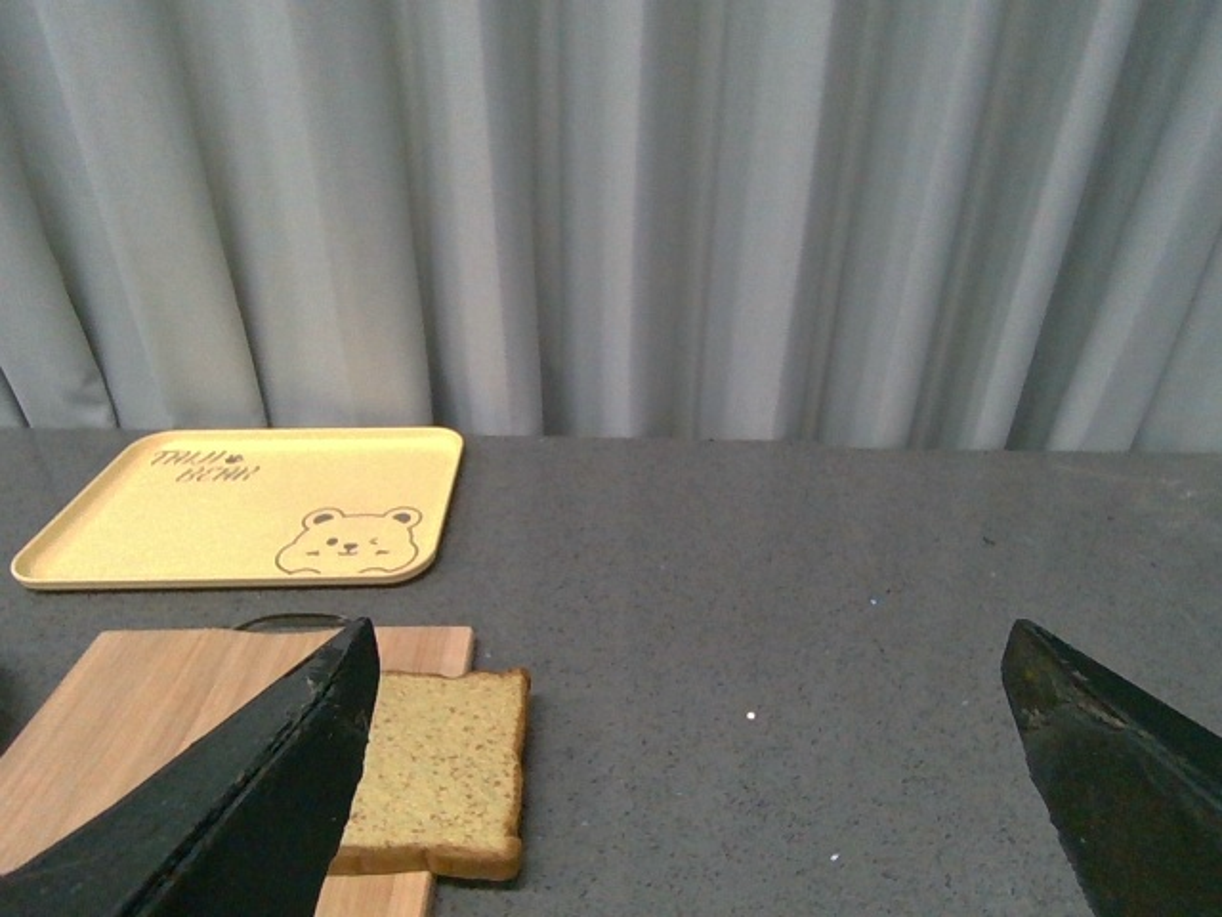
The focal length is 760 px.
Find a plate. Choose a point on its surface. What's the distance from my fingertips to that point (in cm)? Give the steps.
Where the fingertips would meet: at (672, 638), depth ≈ 10.0 cm
Plate: at (197, 507), depth ≈ 63.9 cm
Ahead = object depth − fingertip depth = 63.9 − 10.0 = 53.9 cm
Right of the fingertips ≈ -35.8 cm
Down from the fingertips ≈ 1.1 cm
Distance = √(ahead² + right² + down²) = √(53.9² + (-35.8)² + 1.1²) = 64.7 cm
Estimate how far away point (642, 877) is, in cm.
36.4
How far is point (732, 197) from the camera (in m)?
0.677
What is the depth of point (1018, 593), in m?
0.552
